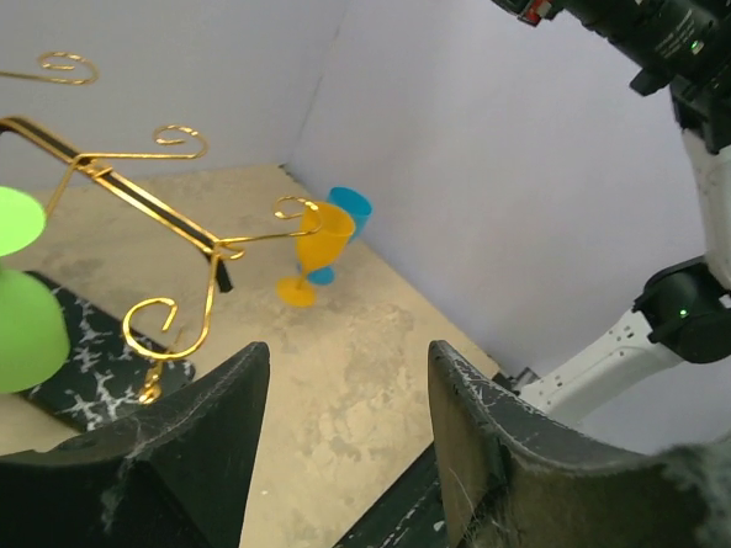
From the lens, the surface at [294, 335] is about 0.768 m away.
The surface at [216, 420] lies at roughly 0.096 m from the camera.
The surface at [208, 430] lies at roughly 0.092 m from the camera.
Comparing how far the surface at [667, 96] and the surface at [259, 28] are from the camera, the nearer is the surface at [667, 96].
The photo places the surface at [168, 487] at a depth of 0.074 m.
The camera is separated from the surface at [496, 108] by 0.847 m.
